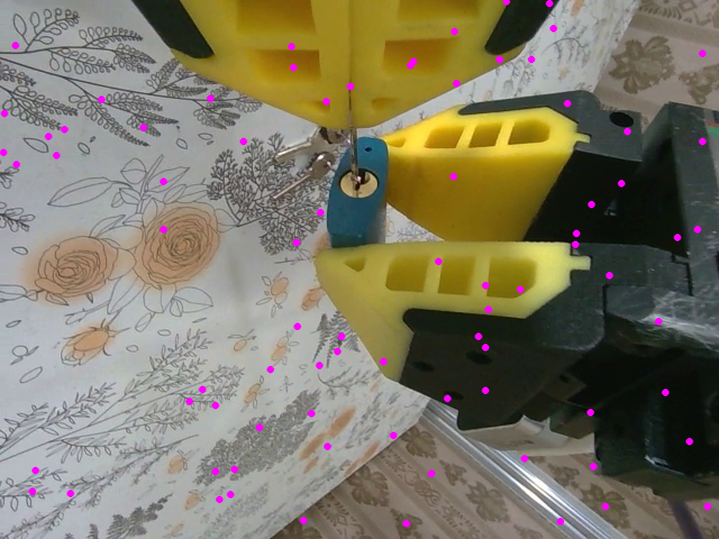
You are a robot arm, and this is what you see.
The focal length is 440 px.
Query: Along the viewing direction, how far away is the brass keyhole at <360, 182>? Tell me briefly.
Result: Looks like 12.1 cm.
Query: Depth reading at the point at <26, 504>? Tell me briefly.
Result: The point at <26, 504> sits about 20.4 cm away.
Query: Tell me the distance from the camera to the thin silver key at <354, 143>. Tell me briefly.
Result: Roughly 12.3 cm from the viewpoint.
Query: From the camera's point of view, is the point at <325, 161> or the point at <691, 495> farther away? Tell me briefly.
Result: The point at <325, 161>, by depth.
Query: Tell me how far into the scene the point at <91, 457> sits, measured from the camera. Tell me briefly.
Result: The point at <91, 457> sits about 21.9 cm away.
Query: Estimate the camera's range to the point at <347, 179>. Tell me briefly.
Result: It's roughly 12.2 cm from the lens.
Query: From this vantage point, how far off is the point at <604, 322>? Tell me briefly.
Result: 8.3 cm, roughly.
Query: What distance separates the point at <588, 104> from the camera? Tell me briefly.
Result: 11.7 cm or so.
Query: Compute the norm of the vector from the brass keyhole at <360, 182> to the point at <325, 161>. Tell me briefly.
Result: I'd say 11.4 cm.
